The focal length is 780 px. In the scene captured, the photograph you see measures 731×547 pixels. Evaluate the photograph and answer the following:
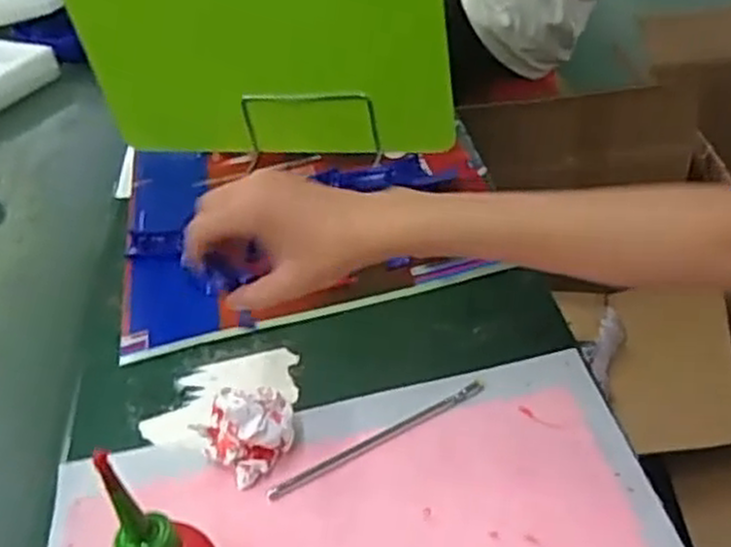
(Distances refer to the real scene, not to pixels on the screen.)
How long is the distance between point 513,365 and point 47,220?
0.581m

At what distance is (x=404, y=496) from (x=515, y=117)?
0.867 meters

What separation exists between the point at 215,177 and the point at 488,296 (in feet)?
1.273

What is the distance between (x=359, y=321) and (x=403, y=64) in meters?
0.415

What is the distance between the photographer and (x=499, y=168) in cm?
130.3

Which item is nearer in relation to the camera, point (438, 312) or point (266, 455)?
point (266, 455)

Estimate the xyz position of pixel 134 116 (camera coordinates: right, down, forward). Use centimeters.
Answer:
(-28.0, -19.0, 99.7)

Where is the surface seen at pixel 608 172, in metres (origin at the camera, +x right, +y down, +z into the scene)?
(0.424, -0.176, 1.334)

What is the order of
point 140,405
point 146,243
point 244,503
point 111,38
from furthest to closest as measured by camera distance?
1. point 111,38
2. point 146,243
3. point 140,405
4. point 244,503

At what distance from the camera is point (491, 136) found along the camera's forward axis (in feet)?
4.156

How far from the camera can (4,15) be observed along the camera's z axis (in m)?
1.329

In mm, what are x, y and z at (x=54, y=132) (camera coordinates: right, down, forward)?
(-420, -190, 1119)

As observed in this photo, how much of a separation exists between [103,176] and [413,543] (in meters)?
0.662

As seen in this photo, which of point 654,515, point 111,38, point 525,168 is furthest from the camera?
point 525,168

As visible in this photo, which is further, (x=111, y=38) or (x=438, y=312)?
(x=111, y=38)

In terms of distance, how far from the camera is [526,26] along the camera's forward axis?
156.0cm

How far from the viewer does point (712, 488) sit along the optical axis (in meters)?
0.977

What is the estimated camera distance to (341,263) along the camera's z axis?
0.509m

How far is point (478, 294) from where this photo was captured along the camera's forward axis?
26.84 inches

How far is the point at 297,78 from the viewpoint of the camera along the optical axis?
3.217ft

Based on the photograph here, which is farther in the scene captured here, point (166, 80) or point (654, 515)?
point (166, 80)

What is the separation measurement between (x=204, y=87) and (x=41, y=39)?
0.459m

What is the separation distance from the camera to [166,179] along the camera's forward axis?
0.920 m
